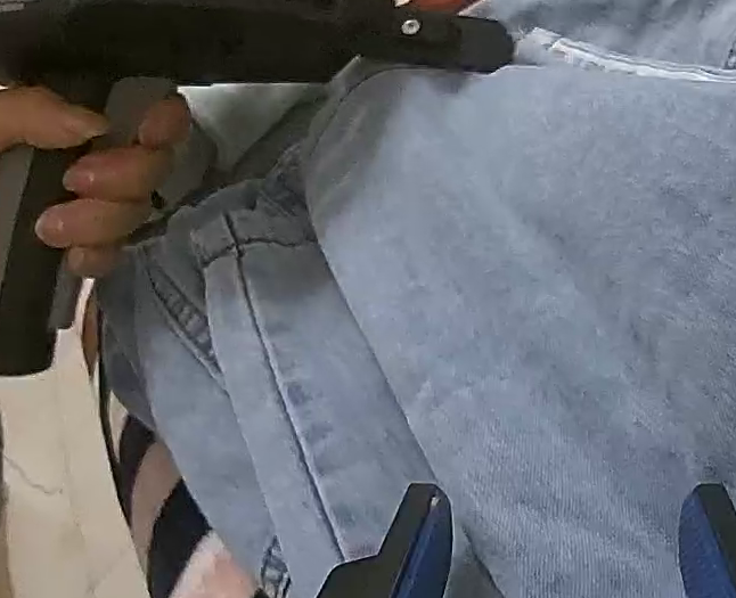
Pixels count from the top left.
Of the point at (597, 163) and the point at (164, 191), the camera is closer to the point at (597, 163).
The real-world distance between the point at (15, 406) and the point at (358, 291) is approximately 185 centimetres.
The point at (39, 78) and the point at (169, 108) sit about 4 centimetres from each other.
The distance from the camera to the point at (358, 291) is 19 centimetres.
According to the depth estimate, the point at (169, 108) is 20 centimetres from the camera.
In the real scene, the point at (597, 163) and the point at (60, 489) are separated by 145 centimetres, point to point.
